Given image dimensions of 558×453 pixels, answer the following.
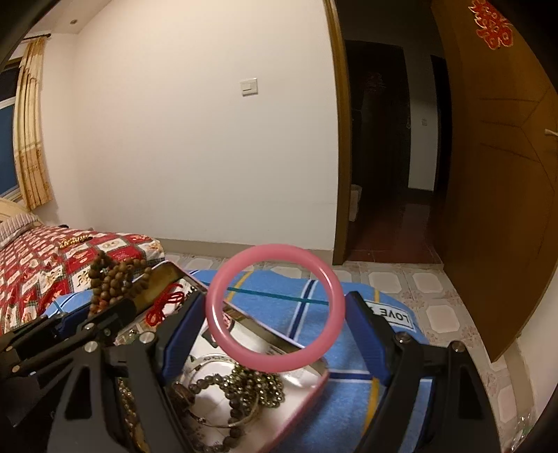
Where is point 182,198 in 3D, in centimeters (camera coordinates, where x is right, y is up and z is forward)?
(-58.7, 25.8, 129.6)

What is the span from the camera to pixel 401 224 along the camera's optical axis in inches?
67.38

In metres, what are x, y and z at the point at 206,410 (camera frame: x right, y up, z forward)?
(-0.049, -0.130, 0.116)

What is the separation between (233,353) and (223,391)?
7.5cm

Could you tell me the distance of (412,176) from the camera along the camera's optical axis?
2.27 metres

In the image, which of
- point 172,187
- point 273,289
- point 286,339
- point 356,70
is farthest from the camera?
point 356,70

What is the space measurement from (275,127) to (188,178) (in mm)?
612

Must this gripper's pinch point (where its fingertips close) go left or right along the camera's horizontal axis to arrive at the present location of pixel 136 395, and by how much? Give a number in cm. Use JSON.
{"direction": "left", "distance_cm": 4.2}

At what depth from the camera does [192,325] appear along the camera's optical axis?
0.09 m

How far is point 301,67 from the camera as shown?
794 mm

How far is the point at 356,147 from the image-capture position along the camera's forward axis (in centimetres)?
227.3

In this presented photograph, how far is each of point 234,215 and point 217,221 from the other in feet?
0.45

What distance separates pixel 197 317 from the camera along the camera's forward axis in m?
0.10

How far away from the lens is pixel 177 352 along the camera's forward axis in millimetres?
71

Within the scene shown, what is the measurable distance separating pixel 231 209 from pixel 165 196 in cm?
50.1

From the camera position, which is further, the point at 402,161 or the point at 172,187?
the point at 402,161

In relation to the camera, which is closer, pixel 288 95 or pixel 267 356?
pixel 267 356

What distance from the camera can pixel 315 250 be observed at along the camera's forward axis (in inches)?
50.31

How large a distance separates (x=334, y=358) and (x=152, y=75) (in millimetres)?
1597

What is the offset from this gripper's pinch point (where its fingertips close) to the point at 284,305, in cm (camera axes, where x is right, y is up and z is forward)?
(1.1, -3.1, 7.6)

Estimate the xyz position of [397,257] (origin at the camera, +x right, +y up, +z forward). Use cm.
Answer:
(85.3, -12.9, 127.4)

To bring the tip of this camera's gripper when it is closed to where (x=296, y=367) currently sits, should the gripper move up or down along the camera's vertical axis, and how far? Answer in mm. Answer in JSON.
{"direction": "down", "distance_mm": 26}

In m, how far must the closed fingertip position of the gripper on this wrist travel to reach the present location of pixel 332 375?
0.08

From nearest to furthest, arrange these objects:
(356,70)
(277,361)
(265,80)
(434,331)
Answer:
(277,361) < (434,331) < (265,80) < (356,70)

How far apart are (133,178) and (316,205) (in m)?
1.30

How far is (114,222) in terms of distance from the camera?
1553 millimetres

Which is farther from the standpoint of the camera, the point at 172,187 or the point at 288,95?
the point at 172,187
